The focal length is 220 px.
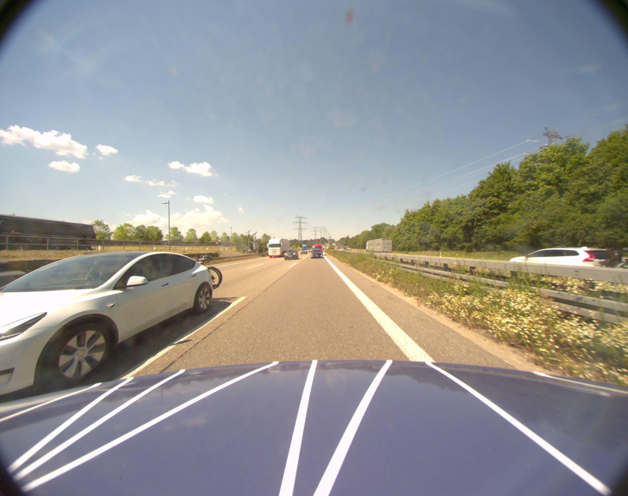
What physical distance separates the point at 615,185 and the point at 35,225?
54.4 metres

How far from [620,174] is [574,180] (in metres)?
6.77

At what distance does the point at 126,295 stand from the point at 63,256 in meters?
18.1

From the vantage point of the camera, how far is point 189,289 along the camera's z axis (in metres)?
5.06

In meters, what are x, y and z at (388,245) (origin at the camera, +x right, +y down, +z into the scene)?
(17.45, -1.27, 52.94)

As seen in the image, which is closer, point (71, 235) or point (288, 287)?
point (288, 287)

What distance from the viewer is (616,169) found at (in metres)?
22.3

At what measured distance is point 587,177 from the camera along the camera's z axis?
24.1 meters

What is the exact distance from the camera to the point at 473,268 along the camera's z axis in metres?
5.86

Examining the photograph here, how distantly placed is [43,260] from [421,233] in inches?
2431

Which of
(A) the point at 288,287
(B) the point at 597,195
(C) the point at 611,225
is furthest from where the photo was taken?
(B) the point at 597,195

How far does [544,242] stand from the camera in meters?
25.7

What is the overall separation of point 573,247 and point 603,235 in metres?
3.05

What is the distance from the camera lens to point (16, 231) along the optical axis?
18.3 metres

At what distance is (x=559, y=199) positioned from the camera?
2690cm

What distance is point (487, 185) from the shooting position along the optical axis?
122ft

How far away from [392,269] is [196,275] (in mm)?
7645

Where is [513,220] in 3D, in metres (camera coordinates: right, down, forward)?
(30.36, -4.64, 33.84)

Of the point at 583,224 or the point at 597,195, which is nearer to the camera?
the point at 583,224

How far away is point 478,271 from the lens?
5.67m

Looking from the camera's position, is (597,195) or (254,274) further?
(597,195)

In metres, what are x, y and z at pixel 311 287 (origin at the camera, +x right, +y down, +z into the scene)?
(-0.17, 1.60, 9.45)

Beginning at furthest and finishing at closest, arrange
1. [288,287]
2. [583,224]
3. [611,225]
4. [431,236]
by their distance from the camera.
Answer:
1. [431,236]
2. [583,224]
3. [611,225]
4. [288,287]
